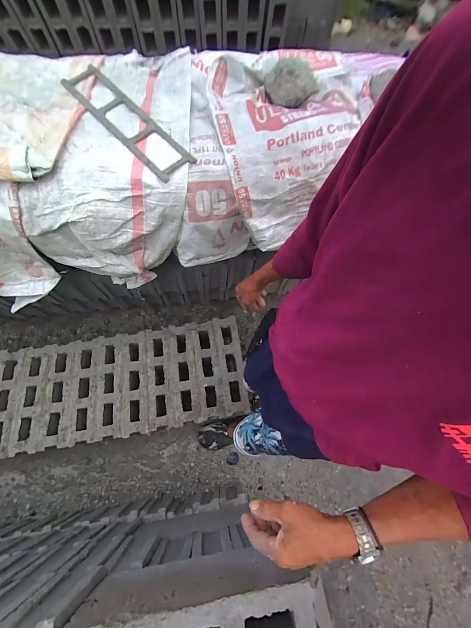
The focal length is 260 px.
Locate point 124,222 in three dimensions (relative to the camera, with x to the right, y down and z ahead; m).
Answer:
(-0.254, -0.210, 0.602)

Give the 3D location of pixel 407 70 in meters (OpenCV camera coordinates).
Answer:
(0.123, -0.174, 0.188)

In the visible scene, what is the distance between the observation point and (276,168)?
0.59 m

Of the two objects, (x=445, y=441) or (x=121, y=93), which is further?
(x=121, y=93)

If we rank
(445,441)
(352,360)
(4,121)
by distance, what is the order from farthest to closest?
(4,121)
(352,360)
(445,441)

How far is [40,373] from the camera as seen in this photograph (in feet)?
3.47

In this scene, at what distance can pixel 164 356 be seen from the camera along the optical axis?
3.612ft

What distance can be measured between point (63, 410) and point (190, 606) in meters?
0.84

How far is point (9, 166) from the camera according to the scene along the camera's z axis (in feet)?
1.62

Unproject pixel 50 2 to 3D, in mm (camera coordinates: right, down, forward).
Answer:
(-761, -1278, 1081)

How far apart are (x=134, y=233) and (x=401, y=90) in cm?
56.7

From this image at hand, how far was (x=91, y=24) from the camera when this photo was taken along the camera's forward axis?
1.14 m

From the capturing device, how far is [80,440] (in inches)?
38.25

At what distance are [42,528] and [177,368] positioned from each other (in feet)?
2.37

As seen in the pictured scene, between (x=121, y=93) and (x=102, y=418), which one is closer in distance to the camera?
(x=121, y=93)

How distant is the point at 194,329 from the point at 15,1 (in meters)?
1.52

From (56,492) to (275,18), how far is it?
2.42 m

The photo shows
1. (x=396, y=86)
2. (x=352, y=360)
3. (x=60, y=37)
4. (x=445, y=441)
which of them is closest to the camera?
(x=396, y=86)

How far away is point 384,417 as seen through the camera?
0.27m

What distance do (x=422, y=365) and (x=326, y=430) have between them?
0.25 m

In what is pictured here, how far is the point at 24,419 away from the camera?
991 mm

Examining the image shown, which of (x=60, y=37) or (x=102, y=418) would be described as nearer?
(x=102, y=418)

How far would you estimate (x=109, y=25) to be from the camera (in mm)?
1126
